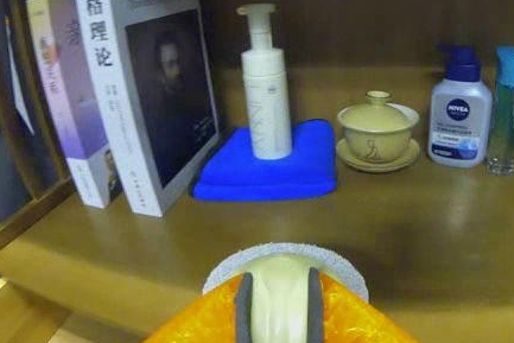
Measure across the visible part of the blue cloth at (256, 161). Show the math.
Physical size: about 12.9 cm
Endpoints: (204, 166), (333, 156)
Apparent size = sqrt((333 - 204)^2 + (166 - 156)^2) = 129 px
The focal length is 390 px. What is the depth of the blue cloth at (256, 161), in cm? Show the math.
Depth = focal length * physical size / apparent size = 390 * 12.9 / 129 = 39.0 cm
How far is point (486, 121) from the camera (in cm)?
35.5
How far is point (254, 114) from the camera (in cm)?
39.9
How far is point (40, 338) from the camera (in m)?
0.277
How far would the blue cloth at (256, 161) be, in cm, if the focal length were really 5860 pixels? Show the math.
Depth = focal length * physical size / apparent size = 5860 * 12.9 / 129 = 586.0 cm
